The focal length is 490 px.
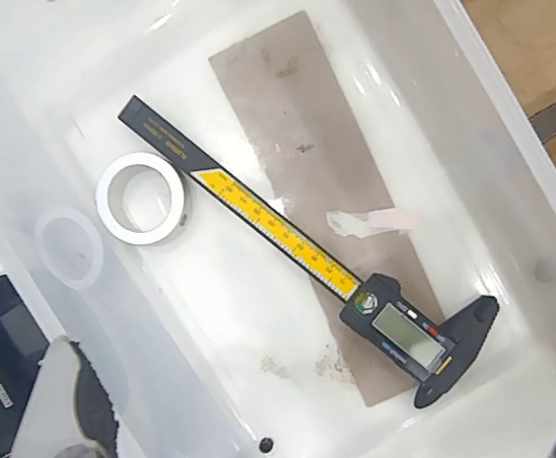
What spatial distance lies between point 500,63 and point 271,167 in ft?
0.447

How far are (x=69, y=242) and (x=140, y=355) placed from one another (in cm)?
6.8

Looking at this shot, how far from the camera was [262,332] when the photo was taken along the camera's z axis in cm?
27.3

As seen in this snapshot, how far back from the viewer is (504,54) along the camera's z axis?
0.877 feet

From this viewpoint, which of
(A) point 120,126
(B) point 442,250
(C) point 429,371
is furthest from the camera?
(A) point 120,126

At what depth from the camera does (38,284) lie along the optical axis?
199 mm

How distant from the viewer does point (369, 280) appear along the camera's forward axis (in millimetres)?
254

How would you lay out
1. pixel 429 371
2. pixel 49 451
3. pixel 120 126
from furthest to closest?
pixel 120 126 → pixel 429 371 → pixel 49 451

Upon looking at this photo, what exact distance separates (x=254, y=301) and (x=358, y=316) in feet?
0.199

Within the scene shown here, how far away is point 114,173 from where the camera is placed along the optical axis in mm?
284

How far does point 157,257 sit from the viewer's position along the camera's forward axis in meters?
0.285

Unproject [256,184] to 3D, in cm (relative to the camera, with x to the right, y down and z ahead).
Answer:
(-1.1, -2.4, 28.0)

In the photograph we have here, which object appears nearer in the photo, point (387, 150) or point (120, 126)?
point (387, 150)

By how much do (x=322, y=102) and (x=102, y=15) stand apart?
13.3 cm

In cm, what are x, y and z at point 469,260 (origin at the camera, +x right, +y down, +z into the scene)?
(10.6, 1.6, 26.1)

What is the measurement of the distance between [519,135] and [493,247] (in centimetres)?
9.0

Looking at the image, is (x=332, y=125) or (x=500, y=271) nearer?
(x=500, y=271)

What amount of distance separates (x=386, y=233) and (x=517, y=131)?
0.103 m

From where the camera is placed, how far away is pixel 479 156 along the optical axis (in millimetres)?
213

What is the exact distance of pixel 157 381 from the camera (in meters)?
0.258

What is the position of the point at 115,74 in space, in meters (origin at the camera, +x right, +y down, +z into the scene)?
(-0.089, -0.085, 0.297)

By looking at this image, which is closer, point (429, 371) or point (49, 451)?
point (49, 451)

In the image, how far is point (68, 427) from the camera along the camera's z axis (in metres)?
0.089
